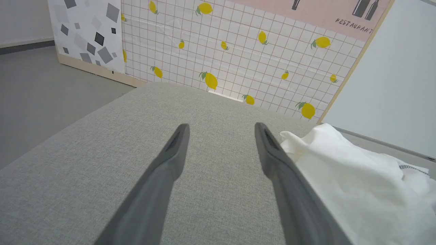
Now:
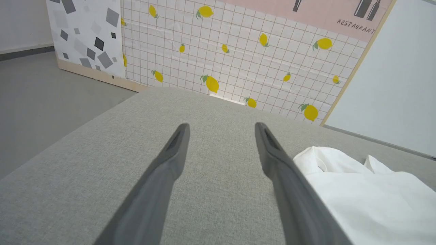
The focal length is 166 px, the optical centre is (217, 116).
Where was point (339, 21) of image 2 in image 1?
[337, 20]
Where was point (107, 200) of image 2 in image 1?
[105, 187]
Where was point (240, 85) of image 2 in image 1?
[239, 82]
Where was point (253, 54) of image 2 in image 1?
[252, 51]
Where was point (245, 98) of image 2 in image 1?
[243, 95]
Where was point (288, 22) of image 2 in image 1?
[287, 20]
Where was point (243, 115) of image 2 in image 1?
[238, 111]
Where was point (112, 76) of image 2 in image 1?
[112, 71]
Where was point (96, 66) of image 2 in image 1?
[96, 61]
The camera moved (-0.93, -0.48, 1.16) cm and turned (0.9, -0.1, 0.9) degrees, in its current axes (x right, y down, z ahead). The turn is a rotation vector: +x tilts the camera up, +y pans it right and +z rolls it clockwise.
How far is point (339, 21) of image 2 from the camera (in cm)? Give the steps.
Match in image 1: (337, 20)
Lens distortion: small
With the camera's turn undone = (337, 20) rotated by (-0.9, 0.1, -0.9) degrees = (335, 21)
Disparity in x = 335 − 339 = -4 px, too small to triangulate
Depth ≈ 70.5 cm
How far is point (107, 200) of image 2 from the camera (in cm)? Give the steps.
Match in image 1: (105, 187)
Lens distortion: small
With the camera's turn undone = (105, 187) rotated by (-0.9, 0.1, -0.9) degrees = (106, 192)
Disparity in y = 192 − 200 = -8 px, too small to triangulate
Depth ≈ 18.0 cm
